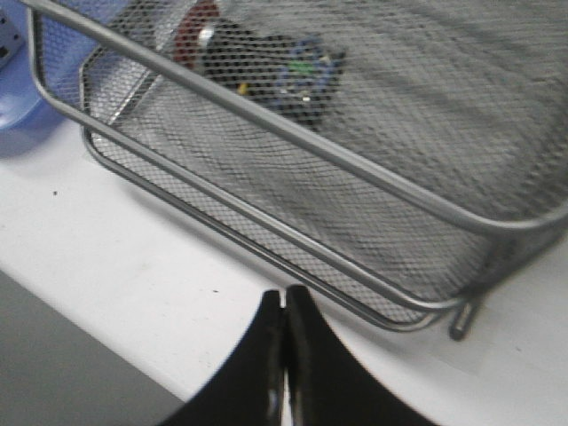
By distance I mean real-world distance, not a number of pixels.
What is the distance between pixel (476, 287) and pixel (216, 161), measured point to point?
~197 millimetres
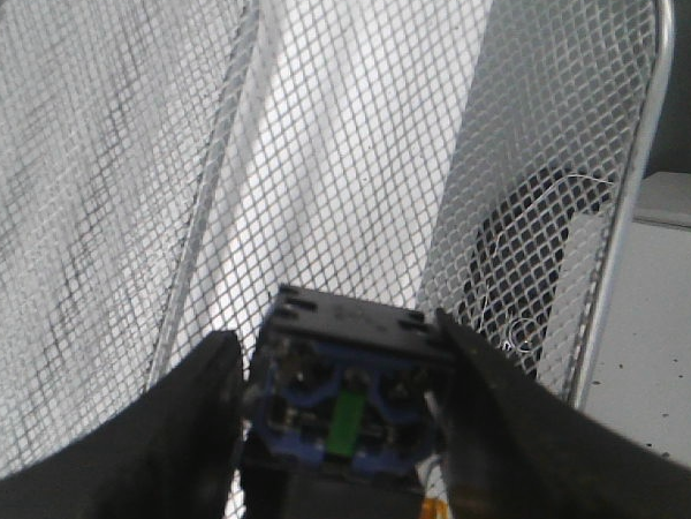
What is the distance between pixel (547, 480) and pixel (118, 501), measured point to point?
~50 millimetres
